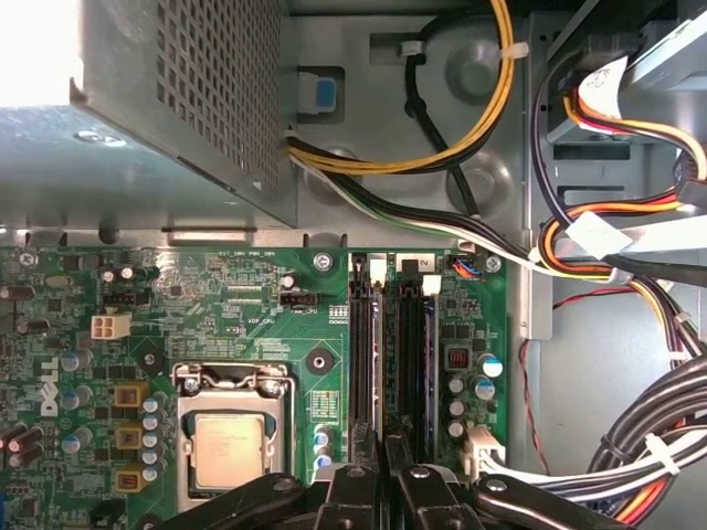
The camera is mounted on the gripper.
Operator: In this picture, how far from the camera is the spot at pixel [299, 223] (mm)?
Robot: 200 mm.
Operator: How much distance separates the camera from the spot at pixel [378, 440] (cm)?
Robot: 14.4 cm, roughly.
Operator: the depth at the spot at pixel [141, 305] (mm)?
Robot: Roughly 193 mm from the viewpoint.
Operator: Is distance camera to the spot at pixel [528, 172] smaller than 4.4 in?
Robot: No.
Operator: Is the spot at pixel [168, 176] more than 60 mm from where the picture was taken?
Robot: Yes.
